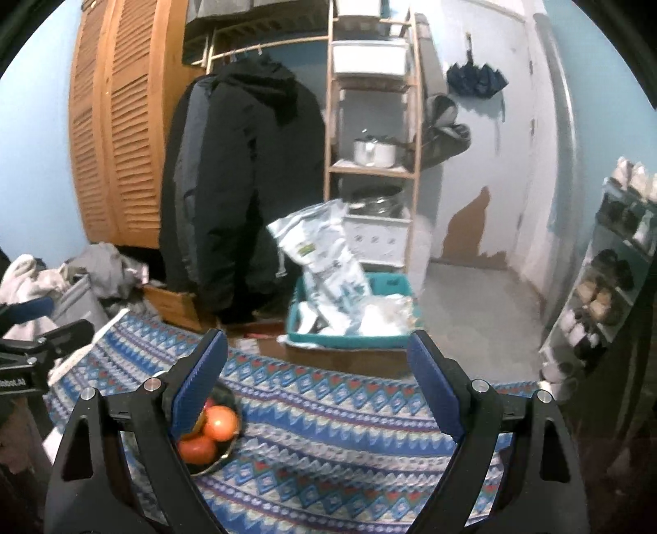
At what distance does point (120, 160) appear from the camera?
689 millimetres

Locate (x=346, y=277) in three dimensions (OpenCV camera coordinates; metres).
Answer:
(0.083, 0.032, 0.732)

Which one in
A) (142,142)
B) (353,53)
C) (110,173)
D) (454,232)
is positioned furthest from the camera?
(454,232)

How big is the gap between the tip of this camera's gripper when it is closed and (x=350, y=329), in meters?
0.54

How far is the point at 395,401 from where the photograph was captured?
0.41 meters

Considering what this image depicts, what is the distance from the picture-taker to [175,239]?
70.2cm

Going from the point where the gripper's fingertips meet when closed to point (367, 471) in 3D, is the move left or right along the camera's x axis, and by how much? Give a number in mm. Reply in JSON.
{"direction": "right", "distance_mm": 79}

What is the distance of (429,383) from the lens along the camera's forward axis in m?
0.08

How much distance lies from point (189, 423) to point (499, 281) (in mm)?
1850

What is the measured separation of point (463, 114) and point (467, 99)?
4.23 inches

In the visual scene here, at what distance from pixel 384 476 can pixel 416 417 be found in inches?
5.03

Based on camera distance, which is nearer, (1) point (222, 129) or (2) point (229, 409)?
(2) point (229, 409)

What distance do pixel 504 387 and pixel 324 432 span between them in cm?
37.9

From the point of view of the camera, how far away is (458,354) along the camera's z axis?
0.94 metres

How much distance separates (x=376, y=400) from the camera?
1.356 feet

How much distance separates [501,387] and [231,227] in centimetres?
74.8

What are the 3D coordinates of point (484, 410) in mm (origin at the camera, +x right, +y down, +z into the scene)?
(51, 44, 56)

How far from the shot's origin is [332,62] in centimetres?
59.5

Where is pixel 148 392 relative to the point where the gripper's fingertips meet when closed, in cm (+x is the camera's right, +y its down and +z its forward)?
(-5.7, 0.6, -6.7)

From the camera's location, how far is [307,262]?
2.057 feet

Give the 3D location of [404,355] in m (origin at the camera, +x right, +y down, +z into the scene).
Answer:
(0.232, 0.238, 0.619)

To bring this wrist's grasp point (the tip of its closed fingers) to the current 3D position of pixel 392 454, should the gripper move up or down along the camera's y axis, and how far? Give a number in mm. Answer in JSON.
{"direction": "down", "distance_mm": 281}

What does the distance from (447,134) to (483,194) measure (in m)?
0.98

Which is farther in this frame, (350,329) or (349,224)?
(349,224)

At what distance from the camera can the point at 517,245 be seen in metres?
1.41

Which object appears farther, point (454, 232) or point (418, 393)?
point (454, 232)

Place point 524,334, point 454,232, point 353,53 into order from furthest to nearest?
point 454,232, point 524,334, point 353,53
